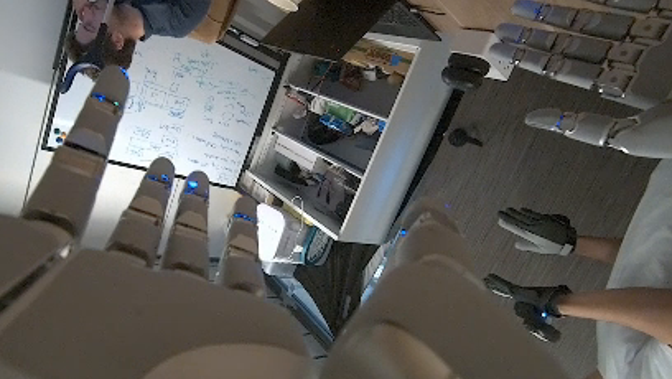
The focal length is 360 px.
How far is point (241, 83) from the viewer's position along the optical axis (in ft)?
6.91

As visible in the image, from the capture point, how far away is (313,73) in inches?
92.62

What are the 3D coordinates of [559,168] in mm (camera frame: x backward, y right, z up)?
(-1772, 896, 81)

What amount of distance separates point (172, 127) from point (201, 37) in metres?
0.66

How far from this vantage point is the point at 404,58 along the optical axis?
190.3cm

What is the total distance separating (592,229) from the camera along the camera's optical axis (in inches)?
67.72

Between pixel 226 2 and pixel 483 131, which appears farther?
pixel 483 131

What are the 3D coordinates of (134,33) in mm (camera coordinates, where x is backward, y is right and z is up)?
(-1220, -745, 536)

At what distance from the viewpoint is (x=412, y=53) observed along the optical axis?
1.86 m

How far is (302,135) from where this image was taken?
2540mm

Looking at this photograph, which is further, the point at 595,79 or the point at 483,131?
the point at 483,131

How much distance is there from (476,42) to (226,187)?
185.5 centimetres

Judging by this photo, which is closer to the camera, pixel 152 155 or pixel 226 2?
pixel 226 2

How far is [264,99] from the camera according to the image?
227.0cm

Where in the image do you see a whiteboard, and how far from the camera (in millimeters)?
[190, 98], 1912 millimeters

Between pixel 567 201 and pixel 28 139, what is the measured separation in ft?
8.37

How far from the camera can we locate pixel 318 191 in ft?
7.44

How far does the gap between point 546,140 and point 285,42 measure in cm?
134.6
